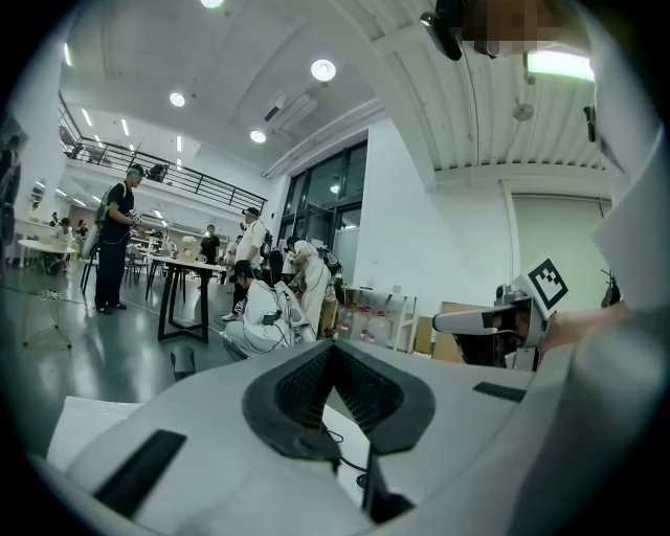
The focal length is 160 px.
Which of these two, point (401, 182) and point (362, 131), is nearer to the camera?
point (401, 182)

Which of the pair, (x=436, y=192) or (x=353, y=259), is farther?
(x=353, y=259)

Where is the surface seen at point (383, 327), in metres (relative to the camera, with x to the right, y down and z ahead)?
(0.614, 0.757, 1.708)

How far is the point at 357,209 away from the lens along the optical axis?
11.372 ft

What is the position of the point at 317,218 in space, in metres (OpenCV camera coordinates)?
(-0.355, -1.178, 4.086)

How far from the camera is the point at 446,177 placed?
186.6 cm

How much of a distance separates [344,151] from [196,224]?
214.38 inches

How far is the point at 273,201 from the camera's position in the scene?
563.3cm

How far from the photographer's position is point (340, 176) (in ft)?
12.935

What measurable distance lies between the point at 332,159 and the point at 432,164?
3.479 meters

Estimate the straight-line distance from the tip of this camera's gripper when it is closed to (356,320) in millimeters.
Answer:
1970

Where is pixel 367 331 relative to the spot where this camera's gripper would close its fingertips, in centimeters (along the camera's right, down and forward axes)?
(43.4, 77.5, 166.0)

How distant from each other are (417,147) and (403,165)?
44.17 inches

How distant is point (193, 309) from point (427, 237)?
3681mm

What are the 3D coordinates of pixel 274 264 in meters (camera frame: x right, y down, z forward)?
(-1.666, 0.056, 4.507)

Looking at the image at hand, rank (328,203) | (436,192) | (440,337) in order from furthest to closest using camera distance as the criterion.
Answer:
(328,203)
(436,192)
(440,337)

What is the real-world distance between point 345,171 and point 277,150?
3464 mm

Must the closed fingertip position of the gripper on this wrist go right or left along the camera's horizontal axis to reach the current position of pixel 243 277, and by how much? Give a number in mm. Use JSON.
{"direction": "left", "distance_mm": 795}

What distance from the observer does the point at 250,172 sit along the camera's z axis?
5.518 meters

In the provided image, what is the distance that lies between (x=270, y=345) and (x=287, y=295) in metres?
0.416

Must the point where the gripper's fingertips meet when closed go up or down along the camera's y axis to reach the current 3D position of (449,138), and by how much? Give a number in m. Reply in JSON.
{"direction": "up", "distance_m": 1.562}

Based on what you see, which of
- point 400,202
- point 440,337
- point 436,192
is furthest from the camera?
point 400,202

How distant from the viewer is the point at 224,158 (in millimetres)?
4692

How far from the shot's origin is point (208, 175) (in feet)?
14.442

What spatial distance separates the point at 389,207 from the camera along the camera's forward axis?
2.510 meters

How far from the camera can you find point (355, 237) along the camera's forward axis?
10.862ft

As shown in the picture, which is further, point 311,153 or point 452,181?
point 311,153
